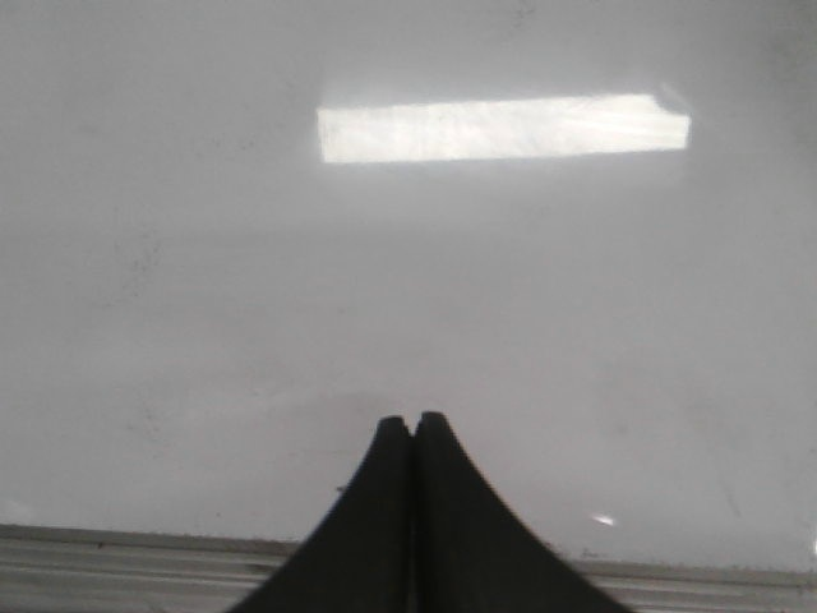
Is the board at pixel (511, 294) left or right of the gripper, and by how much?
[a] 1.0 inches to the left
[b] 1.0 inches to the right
[b]
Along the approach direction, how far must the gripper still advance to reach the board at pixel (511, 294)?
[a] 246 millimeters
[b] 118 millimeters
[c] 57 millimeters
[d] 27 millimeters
[c]
